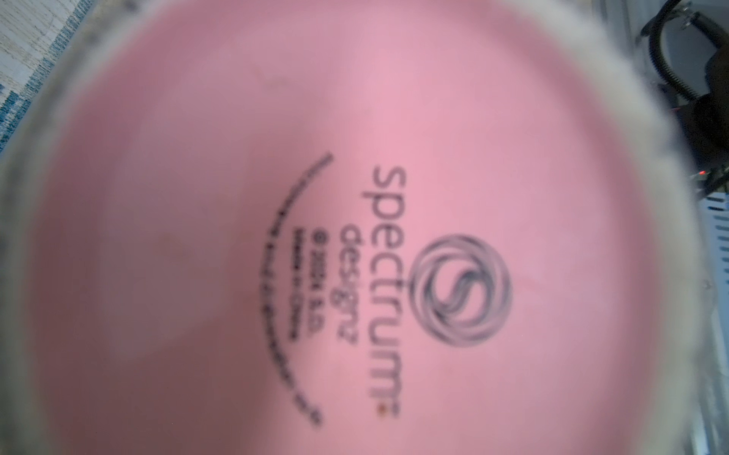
Query: For point (77, 16) and point (369, 430), which is farther from the camera?
Result: point (77, 16)
Query: Compute the norm of the vector from point (349, 417) to point (77, 16). In centimetres, please.
Result: 61.4
Query: Camera distance of point (646, 21) in centimetres?
Result: 35.6
Query: Tell me the distance from the viewpoint to point (349, 417). In centimetres, please.
Result: 7.2
Query: How much is the distance from point (646, 21) to point (369, 430) in centimetres?
Result: 59.0
